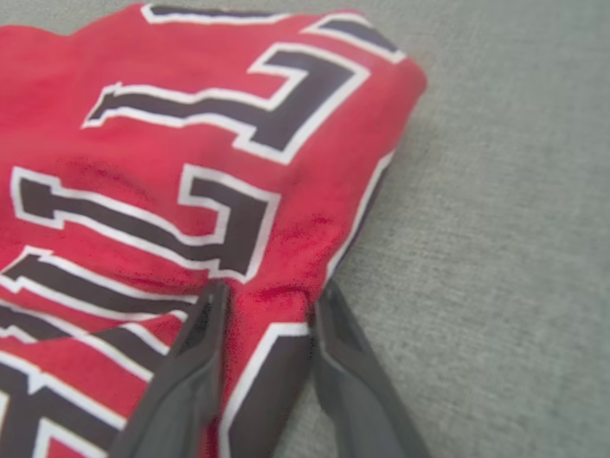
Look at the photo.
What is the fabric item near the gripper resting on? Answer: A flat grey surface
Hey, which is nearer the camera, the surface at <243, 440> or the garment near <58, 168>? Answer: The surface at <243, 440>.
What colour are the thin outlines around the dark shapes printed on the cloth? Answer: White
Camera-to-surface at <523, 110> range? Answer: 10.7 cm.
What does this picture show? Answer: Two dark gripper fingers are at a piece of red fabric with black, white-edged lettering or shapes, lying on a plain grey surface.
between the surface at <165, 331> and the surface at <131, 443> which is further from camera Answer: The surface at <165, 331>.
